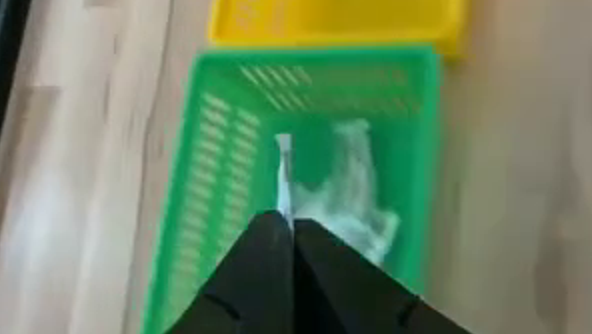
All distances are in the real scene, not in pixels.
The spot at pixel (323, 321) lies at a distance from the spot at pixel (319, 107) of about 23.3 centimeters.
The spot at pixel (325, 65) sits 27.0 centimeters from the camera.
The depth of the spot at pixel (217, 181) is 30.4 centimeters.
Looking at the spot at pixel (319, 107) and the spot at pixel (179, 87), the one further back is the spot at pixel (179, 87).
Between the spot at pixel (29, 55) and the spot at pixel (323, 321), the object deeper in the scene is the spot at pixel (29, 55).
